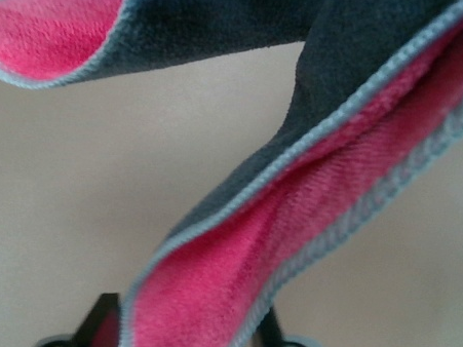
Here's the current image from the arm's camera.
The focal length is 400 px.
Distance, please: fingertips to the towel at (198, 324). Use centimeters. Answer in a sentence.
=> The towel at (198, 324) sits 0.7 centimeters from the gripper's fingertips.
